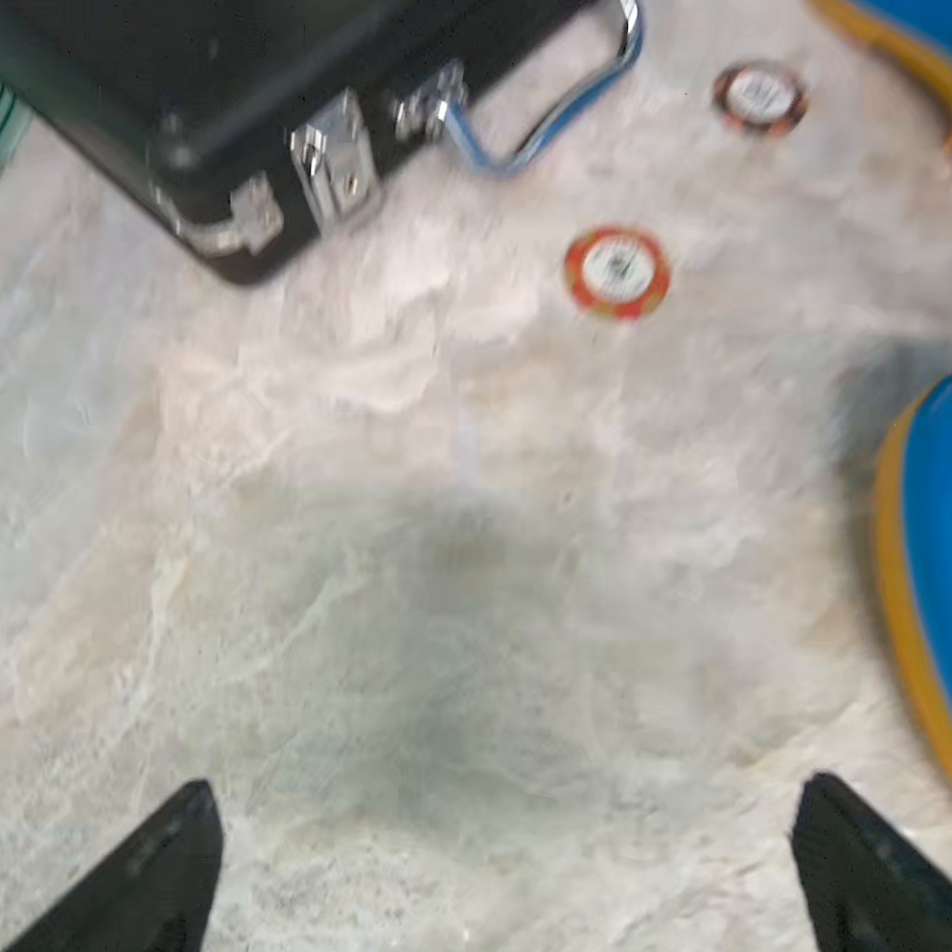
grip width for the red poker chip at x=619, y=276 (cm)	4
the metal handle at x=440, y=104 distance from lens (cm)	24
